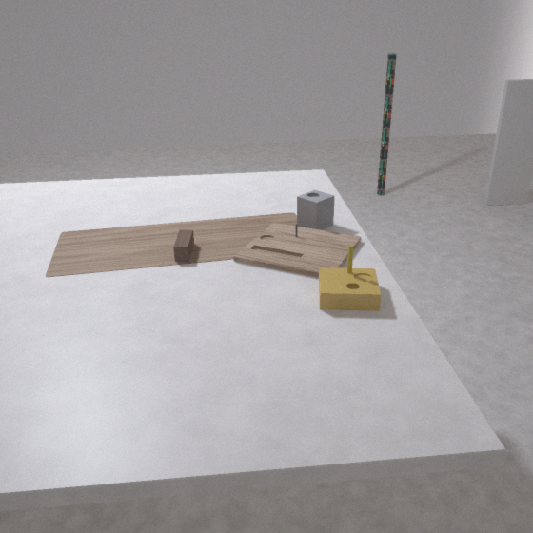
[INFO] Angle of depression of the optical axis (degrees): 27
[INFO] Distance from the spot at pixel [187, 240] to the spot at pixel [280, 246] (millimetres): 201
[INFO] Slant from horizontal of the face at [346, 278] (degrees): 1
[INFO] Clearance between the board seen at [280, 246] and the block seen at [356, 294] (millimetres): 9
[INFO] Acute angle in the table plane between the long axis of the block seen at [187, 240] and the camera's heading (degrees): 0
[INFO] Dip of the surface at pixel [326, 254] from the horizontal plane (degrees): 0
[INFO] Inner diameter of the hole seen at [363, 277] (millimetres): 34
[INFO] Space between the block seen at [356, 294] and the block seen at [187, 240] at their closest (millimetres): 283
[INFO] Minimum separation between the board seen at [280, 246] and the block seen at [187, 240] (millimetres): 93
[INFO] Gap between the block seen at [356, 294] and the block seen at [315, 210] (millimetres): 244
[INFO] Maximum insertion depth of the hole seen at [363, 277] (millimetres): 3
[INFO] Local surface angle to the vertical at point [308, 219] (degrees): 0
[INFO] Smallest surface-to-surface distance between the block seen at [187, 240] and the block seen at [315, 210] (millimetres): 255
